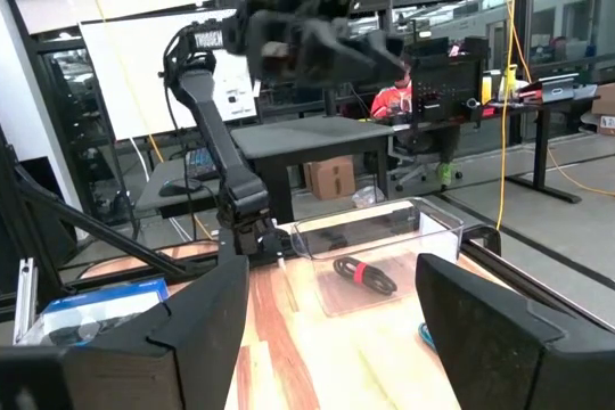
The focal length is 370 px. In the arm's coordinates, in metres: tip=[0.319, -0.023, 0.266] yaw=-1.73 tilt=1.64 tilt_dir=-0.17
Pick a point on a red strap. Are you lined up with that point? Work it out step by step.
Red strap: pixel (361, 265)
Spot straight below the gripper: below the picture
Gap right in the picture ≈ 0.047 m
Gap up in the picture ≈ 0.364 m
Picture right, in the arm's axes = (cos(yaw), sin(yaw)) = (cos(-1.73), sin(-1.73)) = (-0.159, -0.987)
Picture up, in the arm's axes = (-sin(yaw), cos(yaw)) = (0.987, -0.159)
Move = gap right · picture right + gap up · picture up = 0.047 · (-0.159, -0.987) + 0.364 · (0.987, -0.159) = (0.352, -0.104) m
Goal = tip + move = (0.319, -0.023) + (0.352, -0.104) = (0.671, -0.127) m
Distance to move = √(0.352² + (-0.104)²) = 0.367 m
Lined up (within 0.02 m)? 0.367 ≥ 0.02, so no
